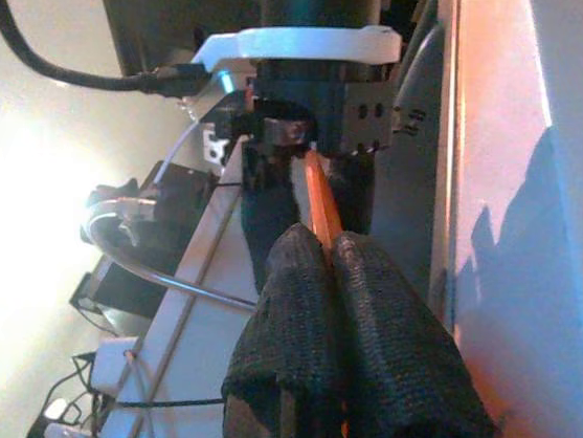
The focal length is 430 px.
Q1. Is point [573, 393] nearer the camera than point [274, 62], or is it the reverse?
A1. Point [573, 393]

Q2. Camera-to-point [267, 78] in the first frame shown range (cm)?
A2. 15.1 cm

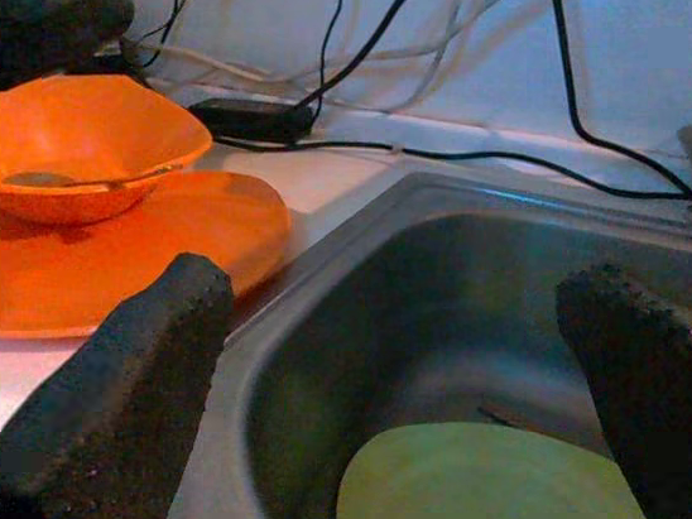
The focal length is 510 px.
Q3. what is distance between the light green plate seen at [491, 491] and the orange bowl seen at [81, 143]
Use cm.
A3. 40.7 cm

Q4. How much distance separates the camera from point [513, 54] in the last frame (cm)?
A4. 45.5 cm

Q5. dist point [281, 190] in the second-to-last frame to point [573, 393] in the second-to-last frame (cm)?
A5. 11.2 cm

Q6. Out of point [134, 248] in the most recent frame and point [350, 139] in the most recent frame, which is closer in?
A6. Point [134, 248] in the most recent frame

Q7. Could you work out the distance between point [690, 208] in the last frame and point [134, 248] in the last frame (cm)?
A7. 43.7 cm

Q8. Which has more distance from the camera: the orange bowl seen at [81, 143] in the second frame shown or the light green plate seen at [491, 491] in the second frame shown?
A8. The orange bowl

